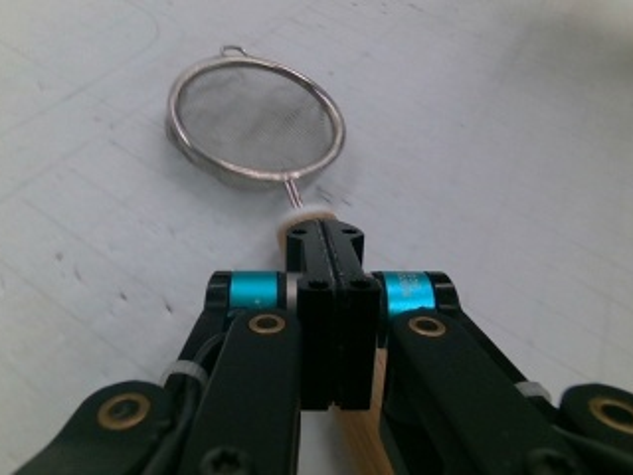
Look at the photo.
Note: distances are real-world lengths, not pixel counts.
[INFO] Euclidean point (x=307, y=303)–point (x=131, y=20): 8.1 inches.
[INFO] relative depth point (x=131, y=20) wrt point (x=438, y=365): 5.9 inches.
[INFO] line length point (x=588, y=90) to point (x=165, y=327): 11.1 inches.
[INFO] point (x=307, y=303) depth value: 3.0 inches.
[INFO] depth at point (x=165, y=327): 4.9 inches.
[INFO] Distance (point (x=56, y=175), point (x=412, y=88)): 6.9 inches.
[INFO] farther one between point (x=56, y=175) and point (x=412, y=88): Point (x=412, y=88).
